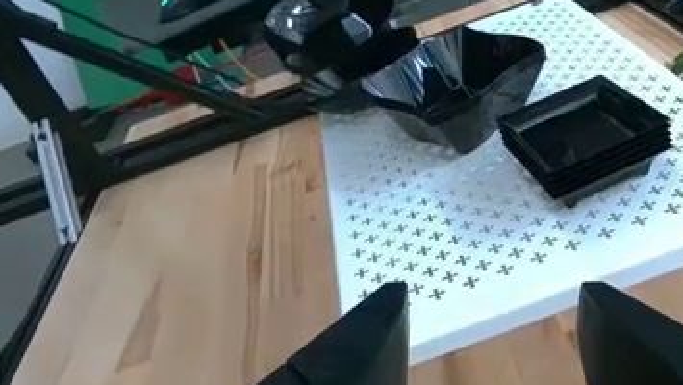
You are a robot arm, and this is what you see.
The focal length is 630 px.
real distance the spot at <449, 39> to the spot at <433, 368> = 0.218 metres.
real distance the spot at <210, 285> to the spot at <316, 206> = 0.124 metres.
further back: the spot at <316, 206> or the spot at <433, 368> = The spot at <316, 206>.
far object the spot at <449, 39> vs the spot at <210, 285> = The spot at <210, 285>.
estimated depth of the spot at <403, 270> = 0.292 metres.
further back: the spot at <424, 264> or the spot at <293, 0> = The spot at <293, 0>.
